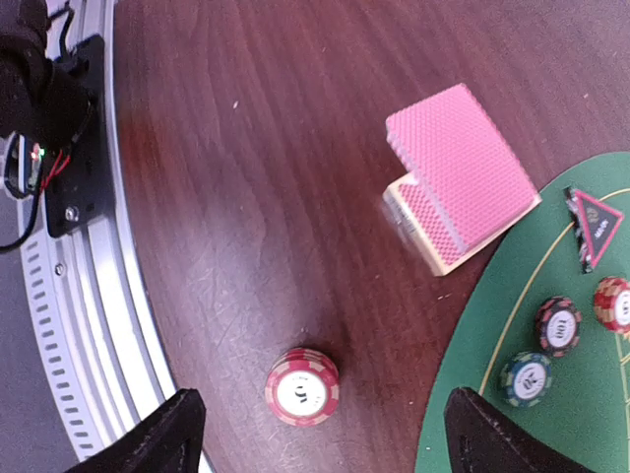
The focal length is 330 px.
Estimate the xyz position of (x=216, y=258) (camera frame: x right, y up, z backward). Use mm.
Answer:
(-69, -16, -214)

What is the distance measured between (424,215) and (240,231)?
0.117 m

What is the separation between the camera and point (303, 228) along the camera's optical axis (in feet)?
0.706

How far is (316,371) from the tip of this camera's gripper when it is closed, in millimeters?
76

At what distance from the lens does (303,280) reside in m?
0.210

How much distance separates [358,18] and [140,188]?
0.223 metres

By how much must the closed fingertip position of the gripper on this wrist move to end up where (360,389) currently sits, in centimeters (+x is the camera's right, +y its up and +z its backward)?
(2.5, -4.6, -10.7)

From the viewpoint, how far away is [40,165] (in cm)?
22.0

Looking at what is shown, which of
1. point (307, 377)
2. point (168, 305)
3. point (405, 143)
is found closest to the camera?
point (307, 377)

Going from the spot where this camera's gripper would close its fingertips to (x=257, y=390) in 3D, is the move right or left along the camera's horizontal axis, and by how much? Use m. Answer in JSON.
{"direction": "left", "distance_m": 0.043}

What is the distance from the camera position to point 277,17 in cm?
24.3

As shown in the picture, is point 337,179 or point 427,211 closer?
point 427,211

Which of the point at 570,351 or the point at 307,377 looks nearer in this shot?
the point at 307,377

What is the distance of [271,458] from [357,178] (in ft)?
0.661

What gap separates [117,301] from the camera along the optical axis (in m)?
0.209

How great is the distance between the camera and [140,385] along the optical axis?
0.200 meters

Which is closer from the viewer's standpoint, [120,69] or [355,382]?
[355,382]

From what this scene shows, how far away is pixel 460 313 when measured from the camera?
205mm

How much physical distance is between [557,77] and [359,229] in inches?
9.44

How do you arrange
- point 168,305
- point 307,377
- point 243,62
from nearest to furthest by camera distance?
point 307,377 → point 168,305 → point 243,62

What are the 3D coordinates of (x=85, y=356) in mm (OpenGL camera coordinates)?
(-181, -94, -202)

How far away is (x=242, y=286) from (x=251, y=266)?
0.046 ft

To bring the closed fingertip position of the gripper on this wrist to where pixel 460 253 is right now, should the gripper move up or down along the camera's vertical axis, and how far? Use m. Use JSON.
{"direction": "up", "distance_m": 0.043}

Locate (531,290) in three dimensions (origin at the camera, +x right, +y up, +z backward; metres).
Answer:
(0.150, -0.040, -0.202)

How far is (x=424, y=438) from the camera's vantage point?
0.190 metres

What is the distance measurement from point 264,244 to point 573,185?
0.798ft

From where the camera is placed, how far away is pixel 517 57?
9.17 inches
